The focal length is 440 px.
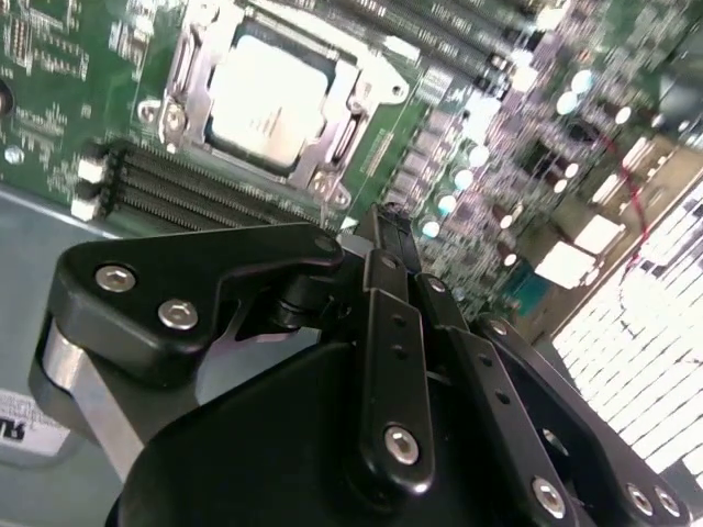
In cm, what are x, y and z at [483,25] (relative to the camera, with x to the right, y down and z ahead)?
(5.3, -9.3, 17.1)

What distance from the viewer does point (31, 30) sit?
17.4 centimetres

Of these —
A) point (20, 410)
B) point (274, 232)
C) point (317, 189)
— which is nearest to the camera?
point (274, 232)

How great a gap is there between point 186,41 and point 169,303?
14.0 centimetres

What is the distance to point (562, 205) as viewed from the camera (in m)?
0.21

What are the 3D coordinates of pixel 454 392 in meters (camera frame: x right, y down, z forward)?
(0.021, 0.027, 0.089)

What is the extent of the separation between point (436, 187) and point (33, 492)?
7.26 inches

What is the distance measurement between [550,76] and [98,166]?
19.7 cm

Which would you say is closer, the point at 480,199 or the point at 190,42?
the point at 190,42

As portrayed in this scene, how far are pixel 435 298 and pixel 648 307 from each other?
0.11m

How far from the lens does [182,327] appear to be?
0.231 ft

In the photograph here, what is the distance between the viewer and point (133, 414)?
0.07 m

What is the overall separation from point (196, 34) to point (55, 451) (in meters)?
0.15

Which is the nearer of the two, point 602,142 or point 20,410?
point 20,410

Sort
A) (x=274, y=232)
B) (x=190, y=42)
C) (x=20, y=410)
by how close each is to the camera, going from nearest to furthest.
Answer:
(x=274, y=232) → (x=20, y=410) → (x=190, y=42)

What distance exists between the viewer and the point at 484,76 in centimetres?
17.9

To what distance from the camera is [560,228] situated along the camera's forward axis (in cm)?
20.1

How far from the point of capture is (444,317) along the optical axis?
11.0cm

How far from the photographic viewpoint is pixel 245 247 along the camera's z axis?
97 millimetres

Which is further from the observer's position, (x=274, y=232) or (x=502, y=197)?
(x=502, y=197)

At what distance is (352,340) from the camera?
9.3cm

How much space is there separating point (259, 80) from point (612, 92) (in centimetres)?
15.0

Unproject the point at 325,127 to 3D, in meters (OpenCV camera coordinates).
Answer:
(-0.011, -0.057, 0.187)
